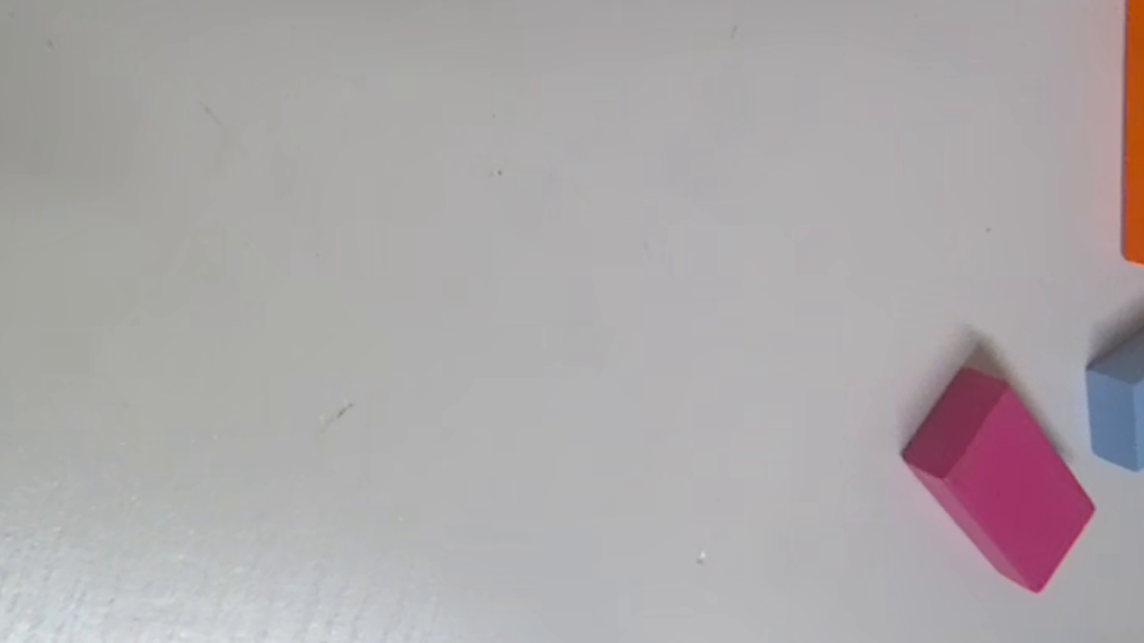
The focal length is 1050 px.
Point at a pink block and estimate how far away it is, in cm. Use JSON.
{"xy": [987, 459], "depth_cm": 26.4}
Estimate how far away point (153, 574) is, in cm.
18.7
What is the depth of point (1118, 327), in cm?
29.7
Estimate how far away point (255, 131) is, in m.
0.175
